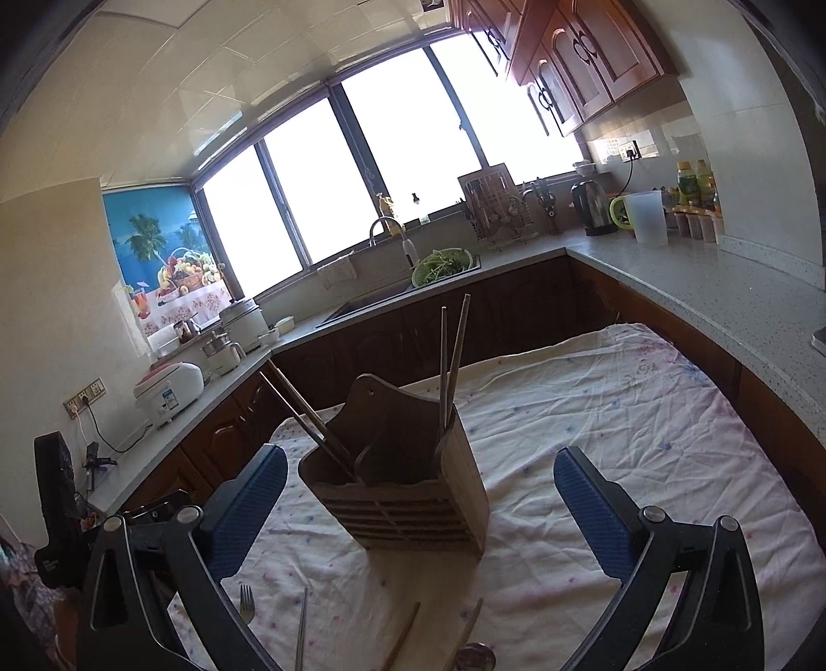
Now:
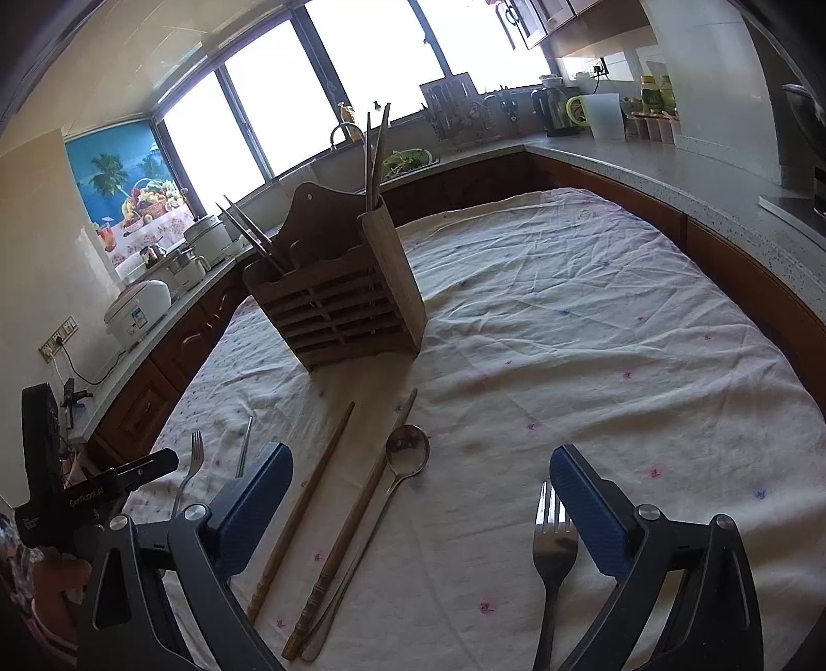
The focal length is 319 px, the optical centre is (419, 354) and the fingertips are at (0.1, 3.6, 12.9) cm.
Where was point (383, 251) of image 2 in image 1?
[458, 480]
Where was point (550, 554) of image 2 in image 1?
out of view
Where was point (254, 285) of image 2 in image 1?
[313, 480]
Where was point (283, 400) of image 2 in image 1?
[341, 579]
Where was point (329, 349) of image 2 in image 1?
[390, 542]
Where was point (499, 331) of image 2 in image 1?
[563, 539]
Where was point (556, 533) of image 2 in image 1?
out of view
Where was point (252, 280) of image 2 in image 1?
[310, 471]
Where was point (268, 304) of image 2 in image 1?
[328, 500]
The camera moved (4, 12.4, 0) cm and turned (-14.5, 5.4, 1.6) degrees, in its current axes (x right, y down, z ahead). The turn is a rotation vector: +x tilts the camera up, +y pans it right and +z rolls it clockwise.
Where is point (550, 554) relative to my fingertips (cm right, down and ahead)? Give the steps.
In image 1: out of view, so can't triangulate
Estimated depth ~ 12.8 cm
Right of the camera ~ 6.6 cm
Down from the camera ~ 10.1 cm
From the fingertips = (right, down, depth) - fingertips = (6.6, 10.1, 12.8) - (0.1, 3.6, 12.9) = (6.5, 6.5, -0.1) cm
Is that point where the fingertips would close? no
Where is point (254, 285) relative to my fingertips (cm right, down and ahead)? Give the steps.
In image 1: (313, 480)
Lens distortion: too large to triangulate
Estimated depth ~ 29.0 cm
Right of the camera ~ -16.9 cm
Down from the camera ~ -7.0 cm
From the fingertips = (right, down, depth) - fingertips = (-16.9, -7.0, 29.0) - (0.1, 3.6, 12.9) = (-17.0, -10.6, 16.1) cm
Is that point where the fingertips would close? no
